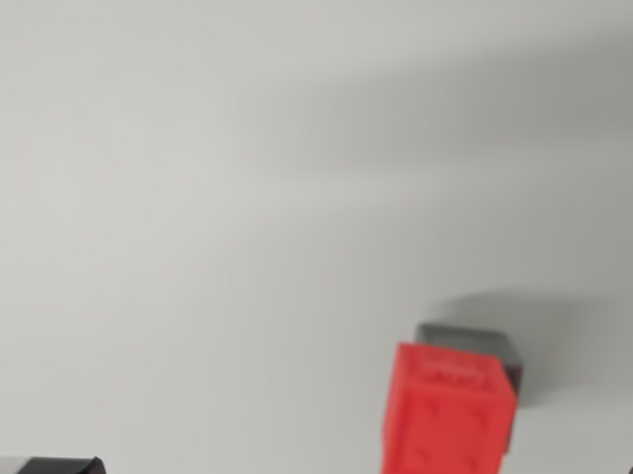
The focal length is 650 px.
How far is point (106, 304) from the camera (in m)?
0.389
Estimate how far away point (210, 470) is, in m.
0.423
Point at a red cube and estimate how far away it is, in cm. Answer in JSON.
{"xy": [453, 402], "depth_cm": 29.9}
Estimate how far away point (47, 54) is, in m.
0.349
